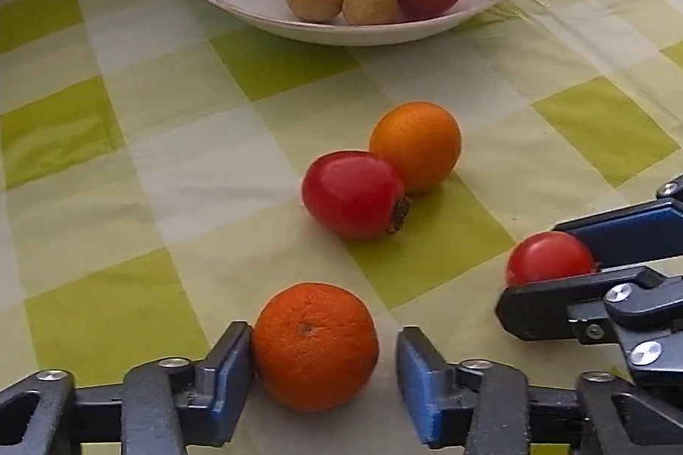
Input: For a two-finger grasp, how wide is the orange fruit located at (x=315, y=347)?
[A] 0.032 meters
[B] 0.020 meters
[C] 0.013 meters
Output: A
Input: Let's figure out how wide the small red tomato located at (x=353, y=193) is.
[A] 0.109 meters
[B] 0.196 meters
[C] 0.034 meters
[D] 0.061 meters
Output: C
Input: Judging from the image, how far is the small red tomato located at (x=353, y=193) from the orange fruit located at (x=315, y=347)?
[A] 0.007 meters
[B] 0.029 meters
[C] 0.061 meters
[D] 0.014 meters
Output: C
